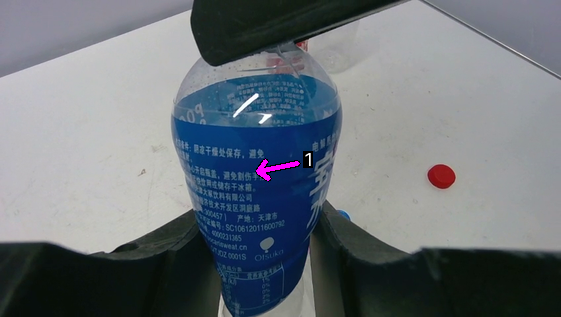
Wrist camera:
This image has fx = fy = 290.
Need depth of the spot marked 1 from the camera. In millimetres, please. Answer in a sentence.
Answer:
The estimated depth of the spot marked 1 from the camera is 76 millimetres.
